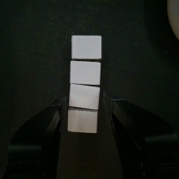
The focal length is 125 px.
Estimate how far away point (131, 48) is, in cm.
18.3
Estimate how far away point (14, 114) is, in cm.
19.5
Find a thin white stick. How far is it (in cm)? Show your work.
Location: (85, 82)
Edge pixels: (70, 73), (100, 73)
Span in pixels = 100 − 70 = 30 px
Physical span ≈ 3.7 cm
Distance from the camera = focal length × physical span / span in pixels = 125 × 3.7 / 30 = 15.4 cm
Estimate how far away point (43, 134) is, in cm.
7.6
